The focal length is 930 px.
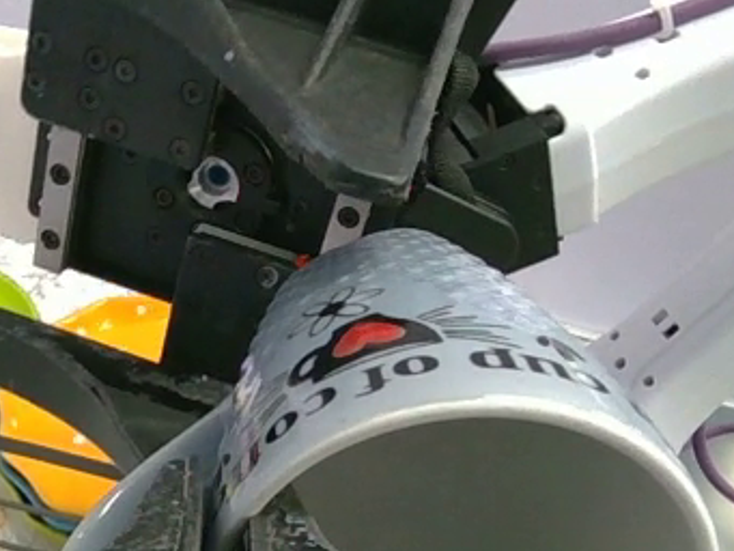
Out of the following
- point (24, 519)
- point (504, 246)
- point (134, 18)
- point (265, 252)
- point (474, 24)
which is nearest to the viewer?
point (134, 18)

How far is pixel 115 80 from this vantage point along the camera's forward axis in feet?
0.75

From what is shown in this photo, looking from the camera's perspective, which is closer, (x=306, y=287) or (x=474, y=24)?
(x=306, y=287)

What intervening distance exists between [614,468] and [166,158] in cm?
14.3

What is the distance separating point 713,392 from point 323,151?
1.247 feet

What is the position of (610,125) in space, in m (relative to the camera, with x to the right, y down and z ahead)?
(0.085, -0.052, 0.349)

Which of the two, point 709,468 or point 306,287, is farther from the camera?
point 709,468

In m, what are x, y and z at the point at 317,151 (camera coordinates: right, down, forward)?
(-0.009, -0.020, 0.154)

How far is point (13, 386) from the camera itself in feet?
0.82

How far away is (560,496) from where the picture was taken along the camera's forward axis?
0.14 metres

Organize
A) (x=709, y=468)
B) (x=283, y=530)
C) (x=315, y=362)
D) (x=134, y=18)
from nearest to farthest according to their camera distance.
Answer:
(x=283, y=530) → (x=315, y=362) → (x=134, y=18) → (x=709, y=468)

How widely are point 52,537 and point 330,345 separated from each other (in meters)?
0.45

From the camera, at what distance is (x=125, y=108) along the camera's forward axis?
0.755ft

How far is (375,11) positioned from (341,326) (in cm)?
9.8

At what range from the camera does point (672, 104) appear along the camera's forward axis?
1.174 feet

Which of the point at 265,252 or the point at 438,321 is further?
the point at 265,252

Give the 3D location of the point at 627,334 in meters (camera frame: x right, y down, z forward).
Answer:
(0.130, 0.031, 0.489)

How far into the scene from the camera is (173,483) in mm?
124

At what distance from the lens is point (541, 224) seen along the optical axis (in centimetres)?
35.6

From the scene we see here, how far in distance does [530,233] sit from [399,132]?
19.6 centimetres

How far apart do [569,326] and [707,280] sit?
40.3 cm

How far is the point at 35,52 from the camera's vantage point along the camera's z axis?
0.23m

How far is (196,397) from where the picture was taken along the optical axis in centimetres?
23.8
